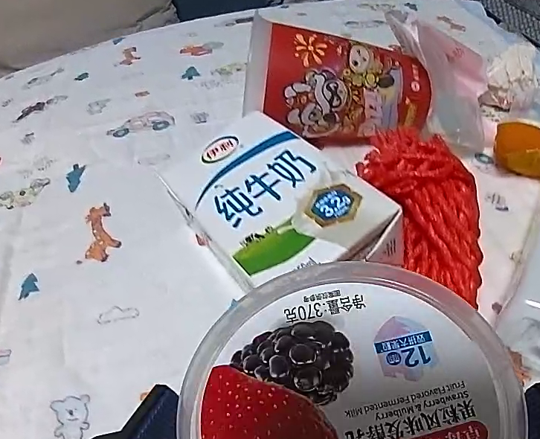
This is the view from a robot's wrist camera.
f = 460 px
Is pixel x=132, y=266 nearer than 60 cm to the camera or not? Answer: Yes
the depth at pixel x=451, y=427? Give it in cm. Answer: About 9.3 cm.
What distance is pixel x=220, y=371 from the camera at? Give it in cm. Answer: It's roughly 11.1 cm from the lens.
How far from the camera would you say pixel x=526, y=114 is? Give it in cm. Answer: I'd estimate 32.5 cm.
